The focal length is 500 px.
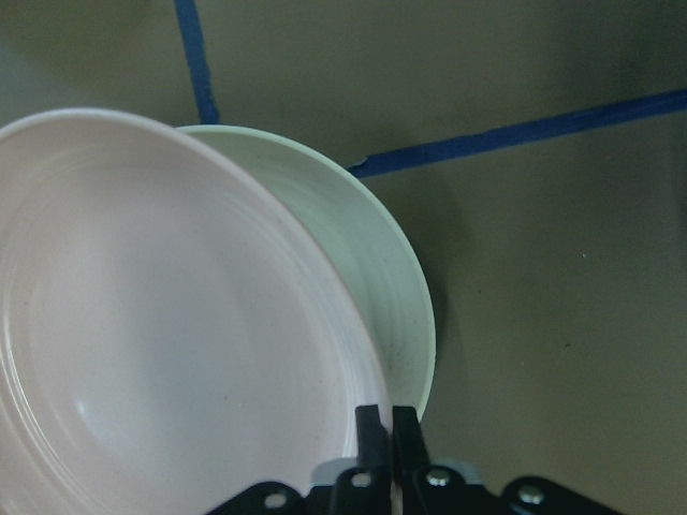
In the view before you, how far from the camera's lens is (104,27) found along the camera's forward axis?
23.4 cm

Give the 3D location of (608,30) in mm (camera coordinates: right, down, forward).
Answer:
(119, -104, 226)

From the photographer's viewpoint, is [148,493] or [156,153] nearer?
[156,153]

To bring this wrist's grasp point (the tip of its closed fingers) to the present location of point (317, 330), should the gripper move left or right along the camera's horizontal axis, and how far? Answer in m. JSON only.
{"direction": "left", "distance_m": 0.023}

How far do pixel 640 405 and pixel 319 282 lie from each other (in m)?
0.192

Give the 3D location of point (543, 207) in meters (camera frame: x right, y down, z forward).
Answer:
(0.094, -0.024, 0.239)

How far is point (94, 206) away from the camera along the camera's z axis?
187mm

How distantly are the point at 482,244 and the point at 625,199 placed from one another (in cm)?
7.0

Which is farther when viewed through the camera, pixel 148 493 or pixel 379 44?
pixel 379 44

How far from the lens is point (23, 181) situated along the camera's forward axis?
18.2 centimetres

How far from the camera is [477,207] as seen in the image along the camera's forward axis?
240mm

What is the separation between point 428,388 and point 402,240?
0.069m

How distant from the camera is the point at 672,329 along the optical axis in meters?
0.245

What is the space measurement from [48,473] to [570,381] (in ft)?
0.804

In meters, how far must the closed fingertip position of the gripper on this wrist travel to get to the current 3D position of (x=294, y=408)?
0.041

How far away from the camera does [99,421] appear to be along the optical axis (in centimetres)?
21.2

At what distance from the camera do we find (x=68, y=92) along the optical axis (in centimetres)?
23.9

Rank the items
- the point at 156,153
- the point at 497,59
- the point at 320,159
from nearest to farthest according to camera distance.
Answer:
the point at 156,153, the point at 320,159, the point at 497,59

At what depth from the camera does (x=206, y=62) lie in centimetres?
23.4

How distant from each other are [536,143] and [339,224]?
10.1 cm

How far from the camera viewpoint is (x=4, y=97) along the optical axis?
9.47 inches

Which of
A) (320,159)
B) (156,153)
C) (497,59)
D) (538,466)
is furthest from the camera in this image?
(538,466)

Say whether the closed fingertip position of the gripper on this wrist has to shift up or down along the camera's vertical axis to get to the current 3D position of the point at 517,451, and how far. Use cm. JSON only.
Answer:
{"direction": "down", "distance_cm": 4.2}

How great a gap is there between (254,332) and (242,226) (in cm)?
4.2

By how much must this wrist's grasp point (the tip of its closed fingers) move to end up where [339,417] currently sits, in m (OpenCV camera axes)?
(-0.015, 0.000, 0.019)

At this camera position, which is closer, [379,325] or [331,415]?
[331,415]

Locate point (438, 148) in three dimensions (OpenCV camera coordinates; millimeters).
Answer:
(43, -51, 236)
